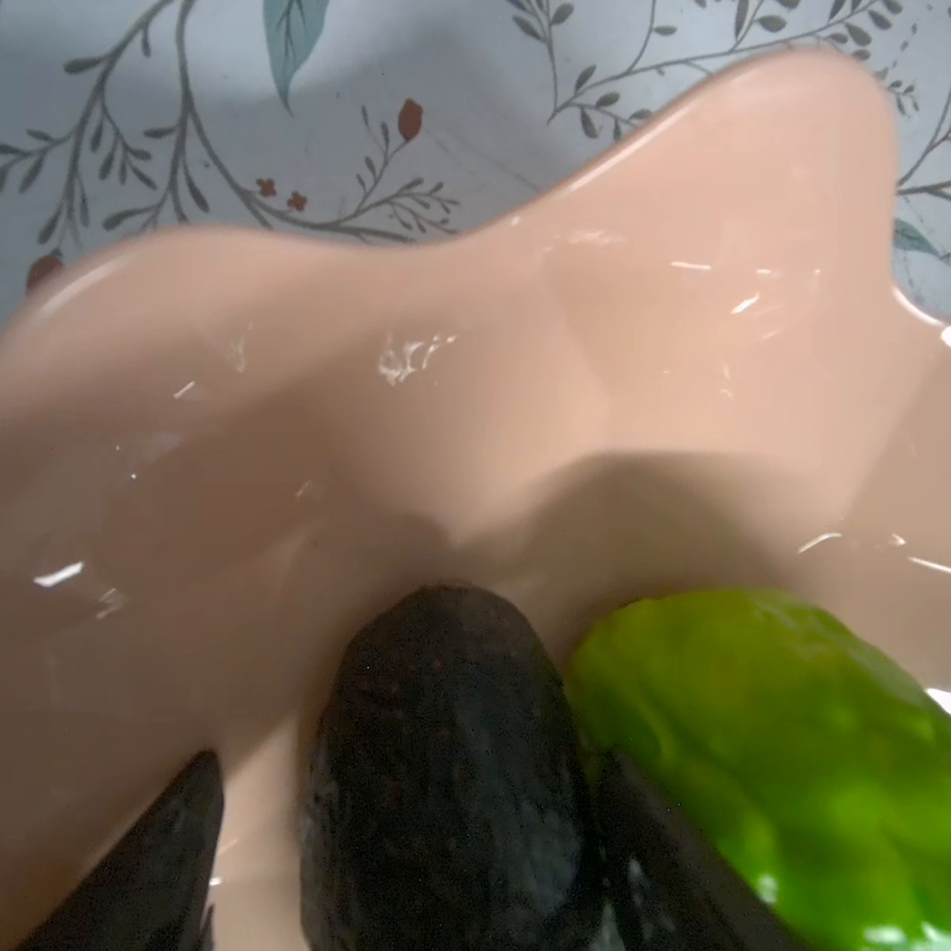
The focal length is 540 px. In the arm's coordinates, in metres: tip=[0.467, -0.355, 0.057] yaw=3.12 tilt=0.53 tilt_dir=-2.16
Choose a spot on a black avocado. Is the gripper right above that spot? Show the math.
Black avocado: pixel (450, 853)
Spot straight below the gripper: (401, 784)
Gap right in the image: about 0.000 m
Gap up in the image: about 0.003 m
Image right, in the arm's axes = (cos(yaw), sin(yaw)) = (cos(3.12), sin(3.12)) = (-1.000, 0.022)
Image up, in the arm's axes = (-sin(yaw), cos(yaw)) = (-0.022, -1.000)
Move = gap right * image right + gap up * image up = 0.000 * (-1.000, 0.022) + 0.003 * (-0.022, -1.000) = (0.000, -0.003) m
Target = tip + move = (0.467, -0.355) + (0.000, -0.003) = (0.467, -0.358) m
Length of the move = sqrt(0.000^2 + (-0.003)^2) = 0.003 m
Lined up (within 0.02 m)? 0.003 < 0.02, so yes
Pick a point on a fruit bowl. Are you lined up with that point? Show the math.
Fruit bowl: pixel (620, 398)
Spot straight below the gripper: (401, 784)
Gap right in the image: about 0.042 m
Gap up in the image: about 0.065 m
Image right, in the arm's axes = (cos(yaw), sin(yaw)) = (cos(3.12), sin(3.12)) = (-1.000, 0.022)
Image up, in the arm's axes = (-sin(yaw), cos(yaw)) = (-0.022, -1.000)
Move = gap right * image right + gap up * image up = 0.042 * (-1.000, 0.022) + 0.065 * (-0.022, -1.000) = (-0.043, -0.064) m
Target = tip + move = (0.467, -0.355) + (-0.043, -0.064) = (0.424, -0.419) m
Length of the move = sqrt((-0.043)^2 + (-0.064)^2) = 0.077 m
Lined up (within 0.02 m)? 0.077 >= 0.02, so no
